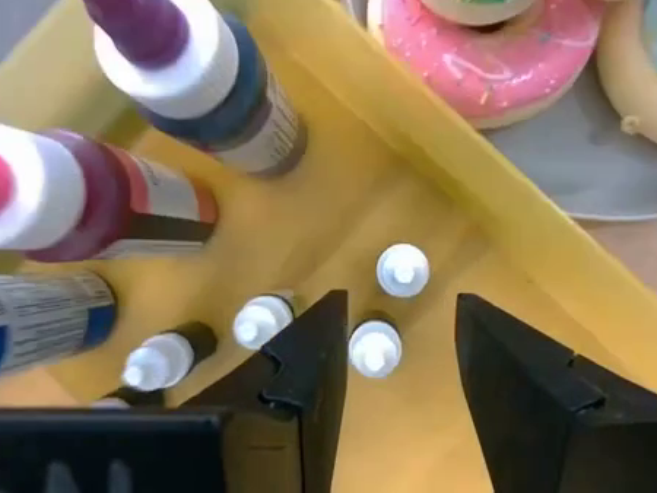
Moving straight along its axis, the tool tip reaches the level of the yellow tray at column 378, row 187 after 9 cm.
